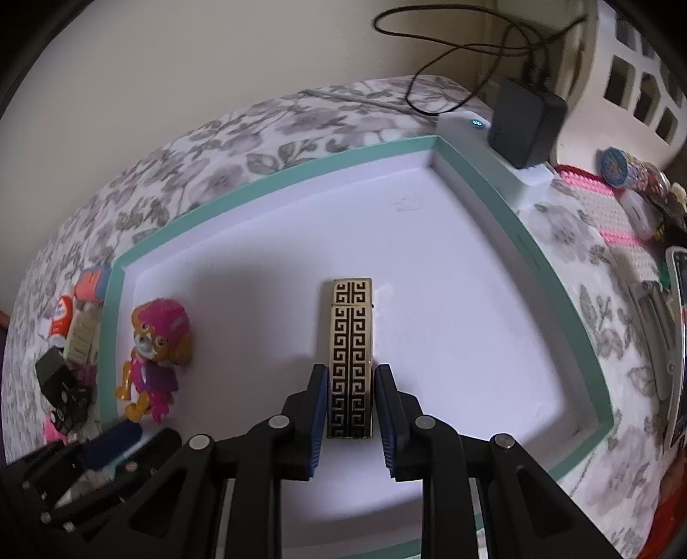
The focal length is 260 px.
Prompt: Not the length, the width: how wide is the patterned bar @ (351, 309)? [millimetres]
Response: 20 mm

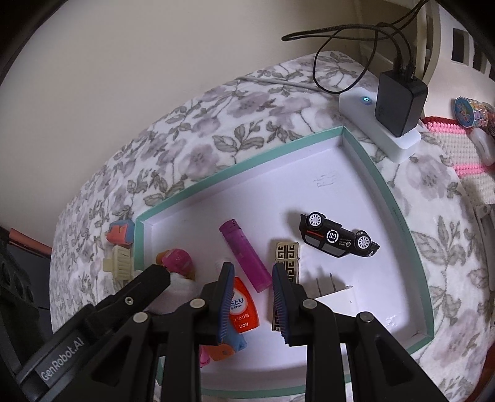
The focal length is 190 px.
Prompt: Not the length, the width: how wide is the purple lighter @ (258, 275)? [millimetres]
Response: 20 mm

